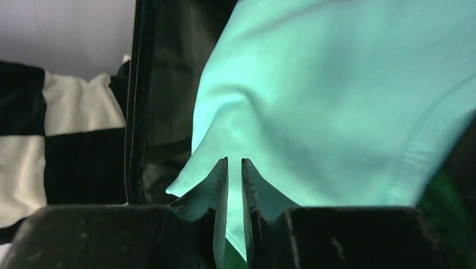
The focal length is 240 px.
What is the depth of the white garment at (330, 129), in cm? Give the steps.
Physical span ≈ 20.2 cm
Endpoints: (193, 129), (464, 129)
Span in the image = 464 − 193 = 271 px
Depth = focal length × physical span ÷ span in the image = 240 × 20.2 ÷ 271 = 17.9 cm
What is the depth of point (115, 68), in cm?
60.3
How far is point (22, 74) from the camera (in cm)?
40.1
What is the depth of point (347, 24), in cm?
16.0
